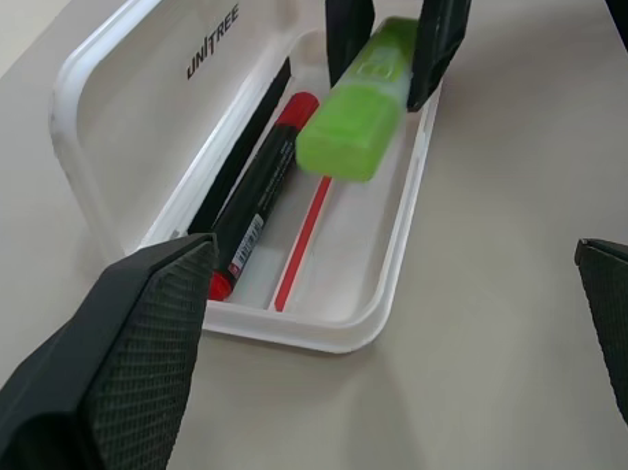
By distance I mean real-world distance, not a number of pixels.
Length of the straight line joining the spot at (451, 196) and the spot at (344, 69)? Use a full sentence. The segment joining the spot at (451, 196) and the spot at (344, 69) has a length of 7.5 cm.
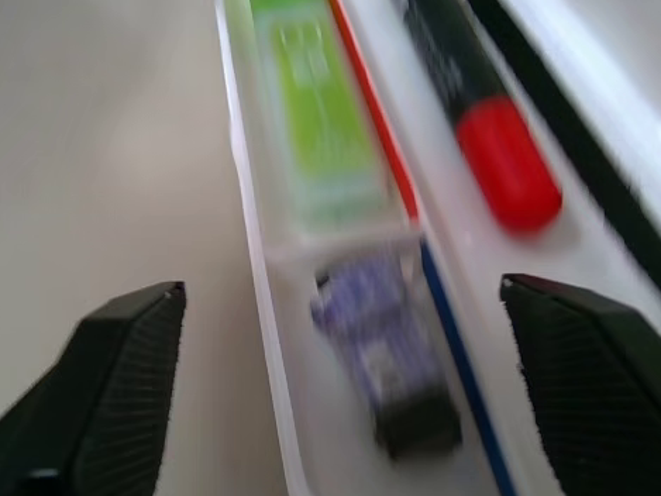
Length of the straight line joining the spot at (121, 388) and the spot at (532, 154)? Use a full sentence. The segment joining the spot at (121, 388) and the spot at (532, 154) has a length of 10.6 cm.
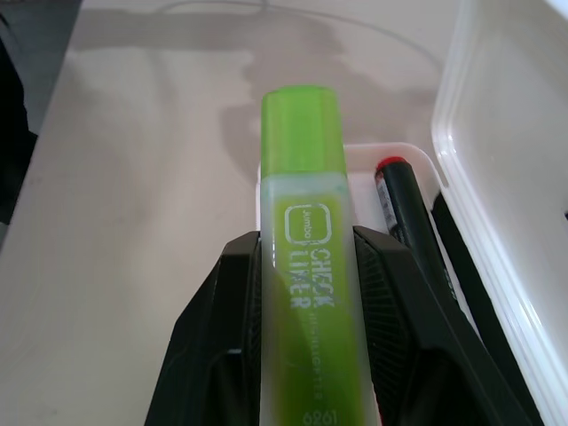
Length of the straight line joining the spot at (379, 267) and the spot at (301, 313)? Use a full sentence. The segment joining the spot at (379, 267) and the spot at (301, 313) has a length of 2.0 cm.
